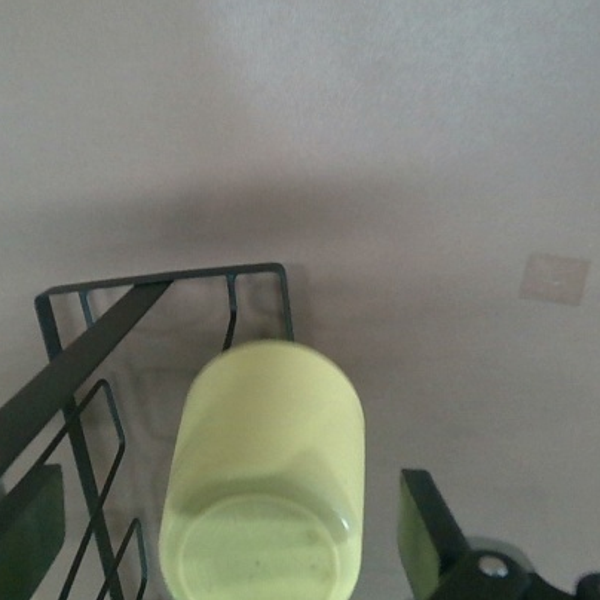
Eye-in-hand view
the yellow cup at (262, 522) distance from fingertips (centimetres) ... 1.6
